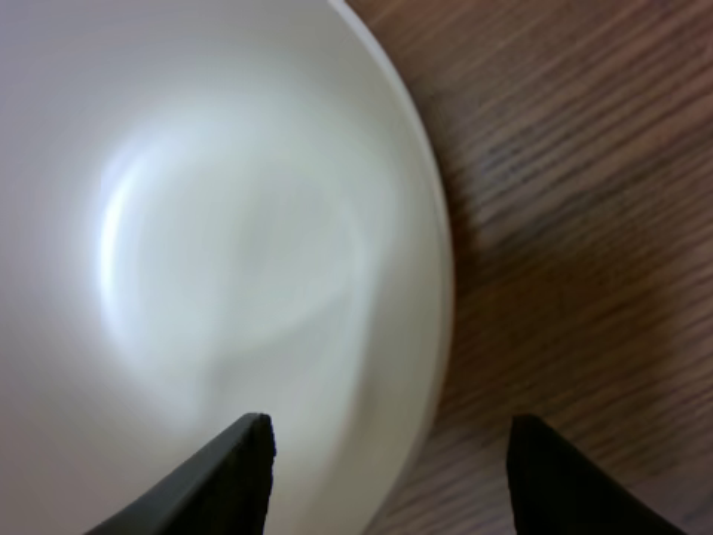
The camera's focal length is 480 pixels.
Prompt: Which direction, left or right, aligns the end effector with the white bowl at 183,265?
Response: left

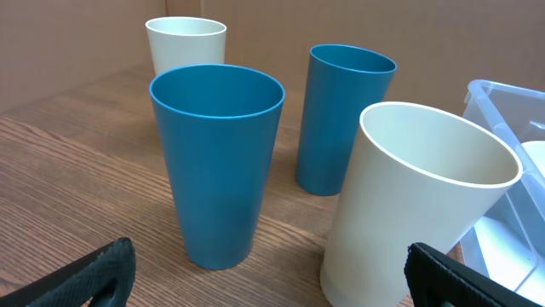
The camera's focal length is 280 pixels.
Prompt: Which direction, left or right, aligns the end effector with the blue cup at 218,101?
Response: left

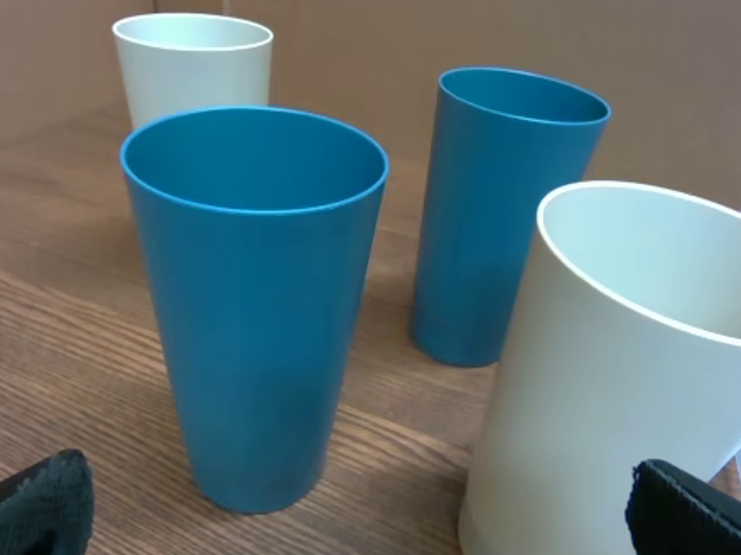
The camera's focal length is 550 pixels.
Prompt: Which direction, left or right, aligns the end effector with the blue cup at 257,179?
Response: left

